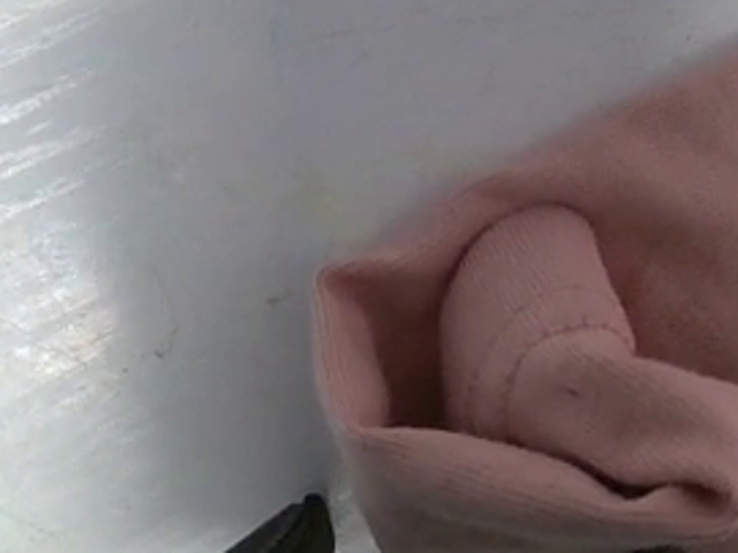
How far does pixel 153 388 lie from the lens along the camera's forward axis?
14.0 centimetres

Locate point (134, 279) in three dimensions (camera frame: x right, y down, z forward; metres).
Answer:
(-0.028, 0.001, 0.134)

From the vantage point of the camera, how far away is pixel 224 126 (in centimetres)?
12.6

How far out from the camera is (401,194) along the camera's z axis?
0.431ft

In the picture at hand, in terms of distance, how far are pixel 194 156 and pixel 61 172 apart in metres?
0.015

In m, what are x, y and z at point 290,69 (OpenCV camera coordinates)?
(-0.008, -0.023, 0.124)

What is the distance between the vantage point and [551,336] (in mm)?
123

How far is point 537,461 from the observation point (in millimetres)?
126

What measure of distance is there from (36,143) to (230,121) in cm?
2.1

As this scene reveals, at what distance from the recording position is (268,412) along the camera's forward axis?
0.143 m

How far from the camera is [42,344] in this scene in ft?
0.448

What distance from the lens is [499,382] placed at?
126 millimetres

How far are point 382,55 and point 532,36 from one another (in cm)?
1.7

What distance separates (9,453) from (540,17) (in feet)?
0.284

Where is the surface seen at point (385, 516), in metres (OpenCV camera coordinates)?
(0.002, 0.031, 0.134)

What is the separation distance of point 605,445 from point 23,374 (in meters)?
0.073

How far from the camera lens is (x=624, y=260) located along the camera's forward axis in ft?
0.442

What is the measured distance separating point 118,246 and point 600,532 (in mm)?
67
